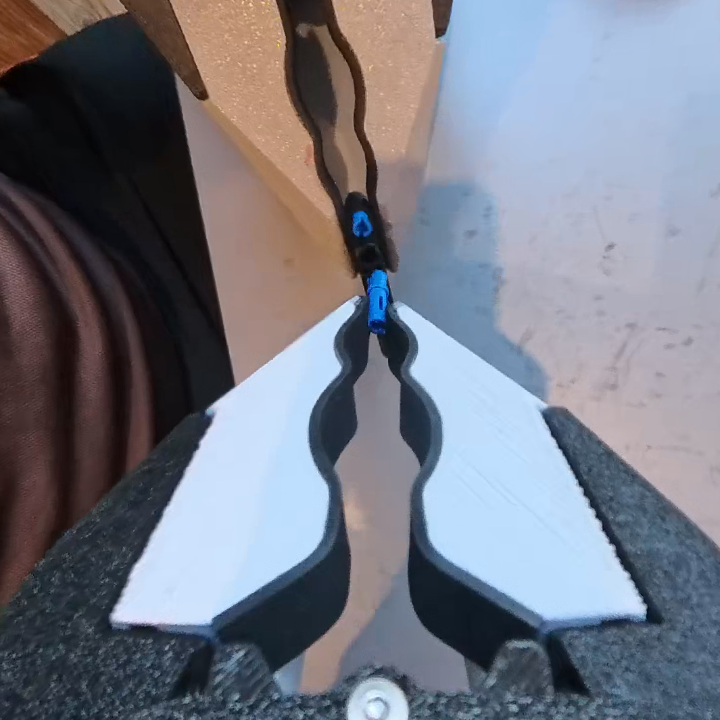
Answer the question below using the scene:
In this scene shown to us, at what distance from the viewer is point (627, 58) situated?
188 millimetres

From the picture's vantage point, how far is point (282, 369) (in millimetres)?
108

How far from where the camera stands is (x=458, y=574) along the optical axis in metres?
0.068

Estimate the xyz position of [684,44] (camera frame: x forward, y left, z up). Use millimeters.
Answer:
(185, -114, 110)

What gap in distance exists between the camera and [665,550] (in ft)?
0.230

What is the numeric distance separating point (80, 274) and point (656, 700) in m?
0.289

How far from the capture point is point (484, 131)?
19.8 centimetres

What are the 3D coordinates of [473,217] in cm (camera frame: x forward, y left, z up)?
(19.7, -4.2, 5.2)

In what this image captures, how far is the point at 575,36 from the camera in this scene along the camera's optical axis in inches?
7.59

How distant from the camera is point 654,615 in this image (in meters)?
0.063

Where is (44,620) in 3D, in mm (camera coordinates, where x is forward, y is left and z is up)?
(65, 36, -30)

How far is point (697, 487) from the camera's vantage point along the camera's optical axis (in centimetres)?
17.4

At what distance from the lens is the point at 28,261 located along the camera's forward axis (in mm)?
257
